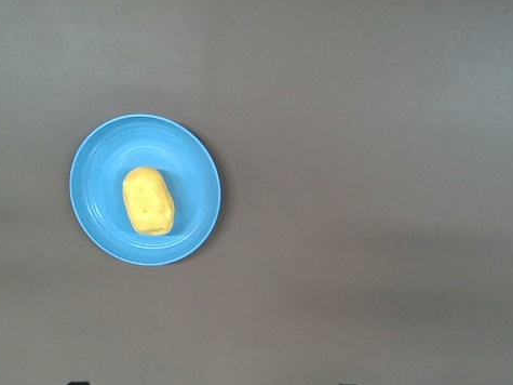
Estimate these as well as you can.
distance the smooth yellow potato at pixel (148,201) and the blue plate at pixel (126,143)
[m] ~0.089 m
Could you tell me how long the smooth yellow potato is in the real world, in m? ~0.088 m
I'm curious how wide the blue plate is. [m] ~0.197 m
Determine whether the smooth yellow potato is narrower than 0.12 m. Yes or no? yes
